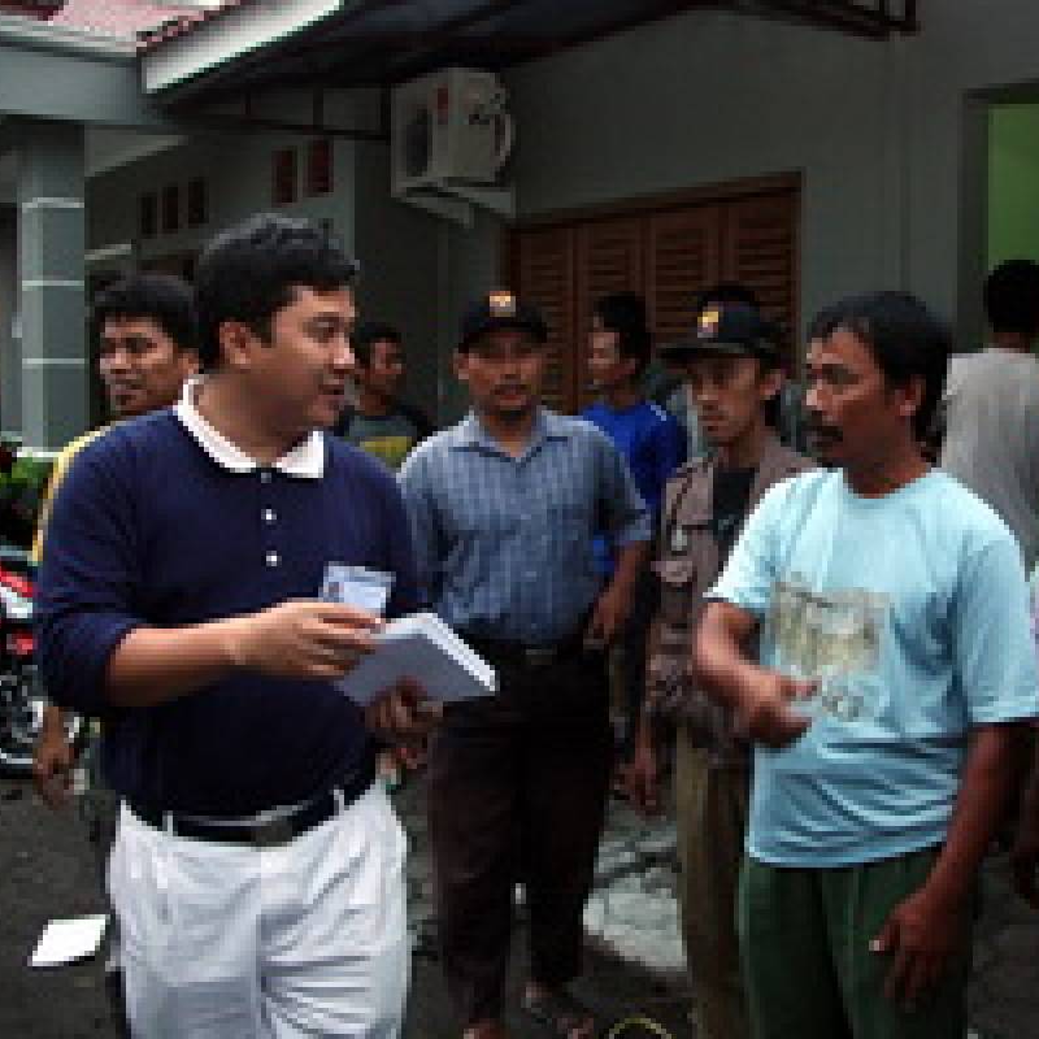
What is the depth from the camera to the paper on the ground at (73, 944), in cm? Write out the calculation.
Edge pixels: (29, 965), (107, 915)
Real size across the view ~ 31.3 cm
Apparent size = sqrt((107 - 29)**2 + (965 - 915)**2) = 93 px
Focal length ~ 1360 px
Depth = focal length * real size / apparent size = 1360 * 31.3 / 93 = 457.7 cm
